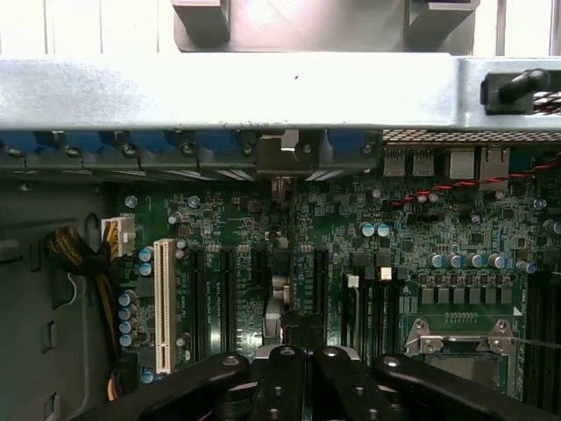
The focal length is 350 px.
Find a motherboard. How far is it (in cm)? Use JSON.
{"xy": [345, 263], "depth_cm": 22.8}
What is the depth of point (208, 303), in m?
0.23
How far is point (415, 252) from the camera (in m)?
0.23
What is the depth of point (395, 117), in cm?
7.7
